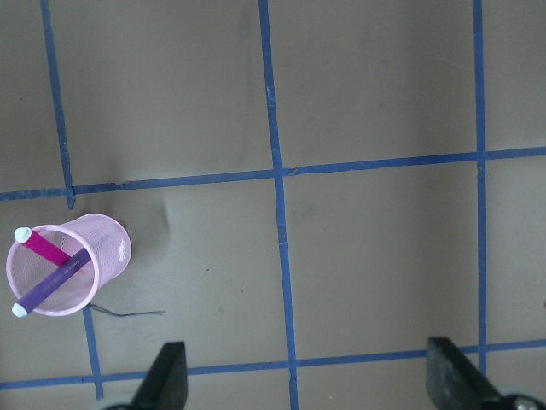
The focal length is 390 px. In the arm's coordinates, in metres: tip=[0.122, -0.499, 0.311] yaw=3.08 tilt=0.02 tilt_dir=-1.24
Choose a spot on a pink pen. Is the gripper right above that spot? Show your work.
Pink pen: at (26, 235)
Where the gripper would land: (288, 235)
Gap right in the picture ≈ -0.242 m
Gap up in the picture ≈ 0.021 m
Picture right, in the arm's axes = (cos(yaw), sin(yaw)) = (cos(3.08), sin(3.08)) = (-0.998, 0.062)
Picture up, in the arm's axes = (-sin(yaw), cos(yaw)) = (-0.062, -0.998)
Move = gap right × picture right + gap up × picture up = -0.242 × (-0.998, 0.062) + 0.021 × (-0.062, -0.998) = (0.240, -0.036) m
Goal = tip + move = (0.122, -0.499) + (0.240, -0.036) = (0.362, -0.535) m
Length of the move = √(0.240² + (-0.036)²) = 0.243 m
Lined up (within 0.02 m)? 0.243 ≥ 0.02, so no
